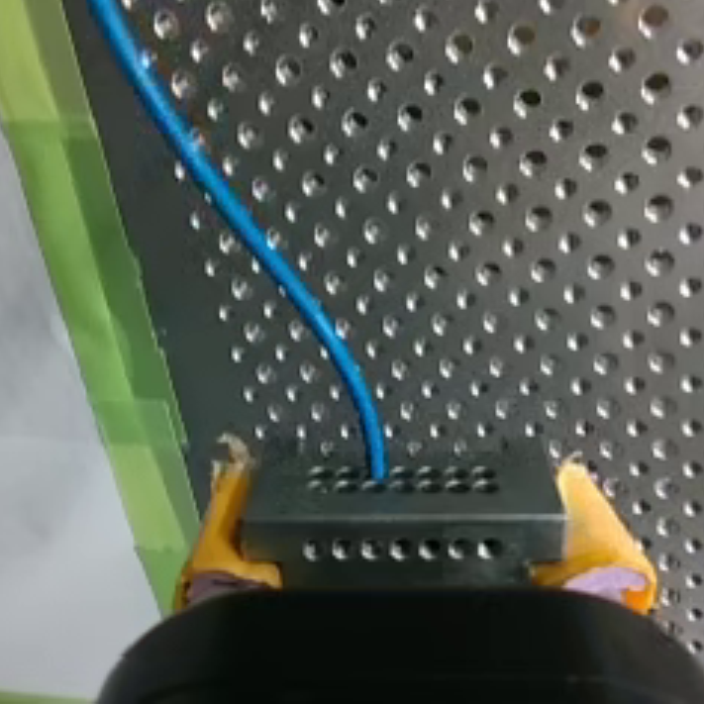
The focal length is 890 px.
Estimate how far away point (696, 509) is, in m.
0.37
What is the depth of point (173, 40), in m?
0.31
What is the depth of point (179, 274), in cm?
36.3
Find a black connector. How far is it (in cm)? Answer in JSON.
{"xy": [408, 527], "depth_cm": 11.2}
